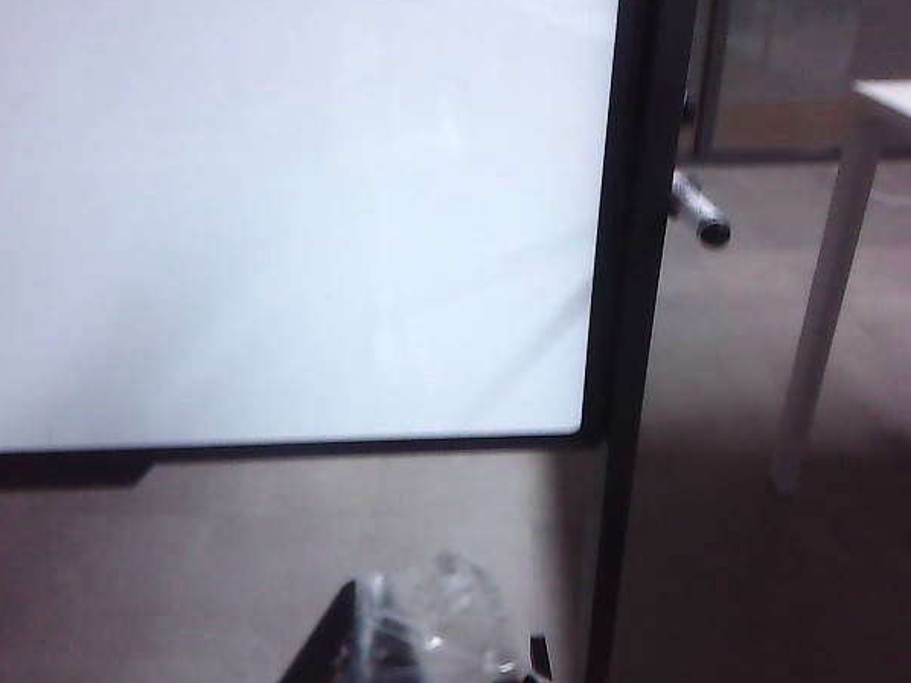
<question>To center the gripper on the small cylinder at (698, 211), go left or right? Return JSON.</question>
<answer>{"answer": "right"}</answer>
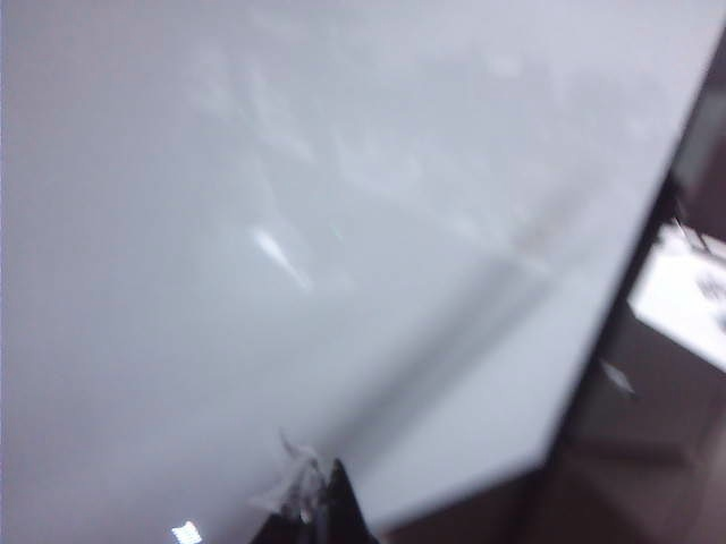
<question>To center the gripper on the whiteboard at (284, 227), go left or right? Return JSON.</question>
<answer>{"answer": "left"}</answer>
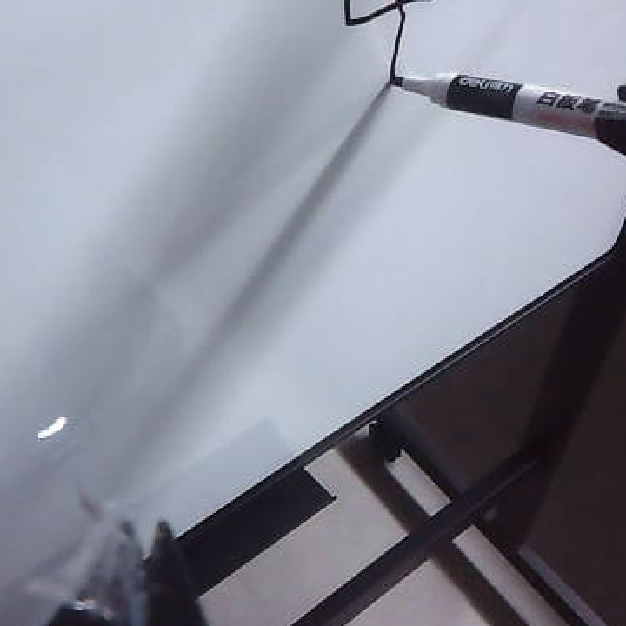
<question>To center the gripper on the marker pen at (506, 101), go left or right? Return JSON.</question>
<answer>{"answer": "right"}</answer>
